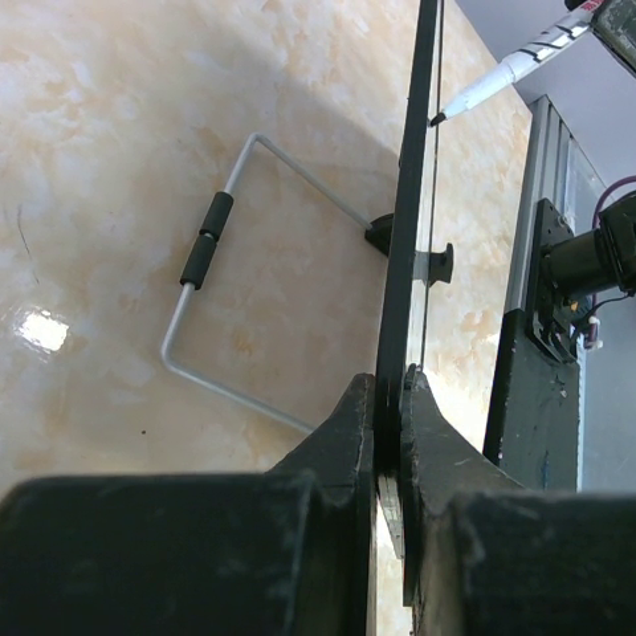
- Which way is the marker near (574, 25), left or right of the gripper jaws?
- right
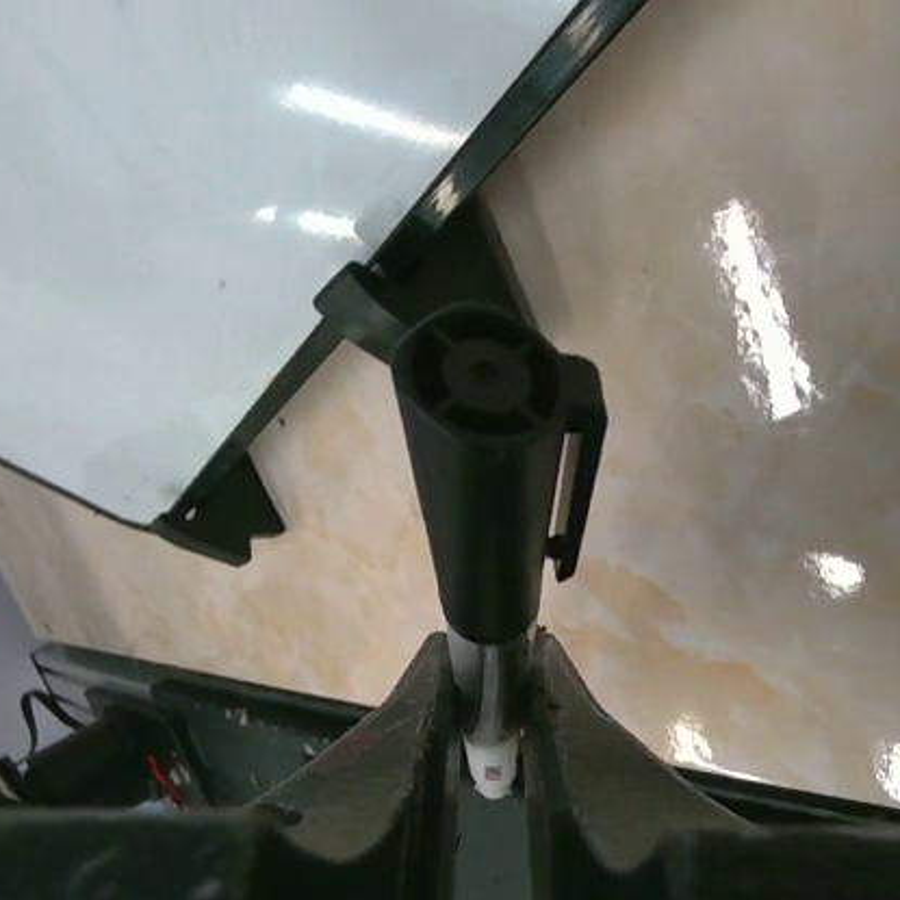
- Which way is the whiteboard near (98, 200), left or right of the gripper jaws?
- left
